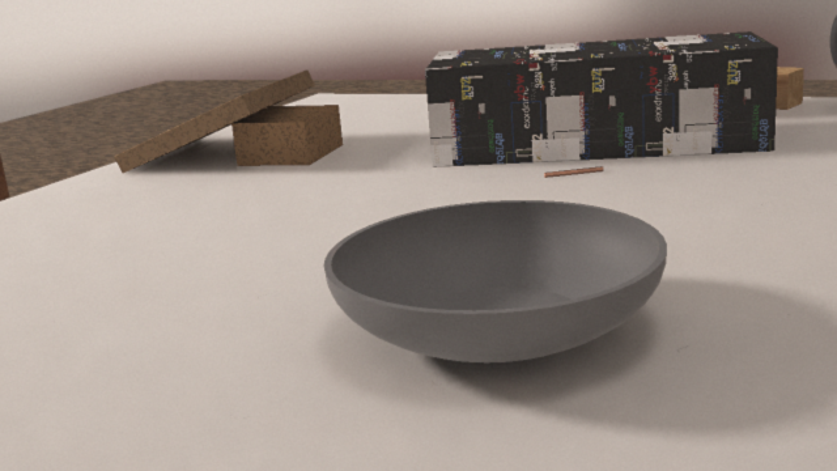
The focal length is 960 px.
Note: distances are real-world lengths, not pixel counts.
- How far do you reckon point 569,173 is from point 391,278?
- approx. 21cm
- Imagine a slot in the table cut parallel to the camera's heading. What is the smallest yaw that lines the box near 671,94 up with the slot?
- approx. 81°
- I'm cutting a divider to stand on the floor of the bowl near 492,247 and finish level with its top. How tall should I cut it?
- approx. 3cm
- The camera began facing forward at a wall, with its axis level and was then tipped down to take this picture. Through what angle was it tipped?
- approx. 18°
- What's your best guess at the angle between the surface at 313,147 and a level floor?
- approx. 89°
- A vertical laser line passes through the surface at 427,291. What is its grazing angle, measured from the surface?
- approx. 62°
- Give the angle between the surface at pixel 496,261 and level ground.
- approx. 35°
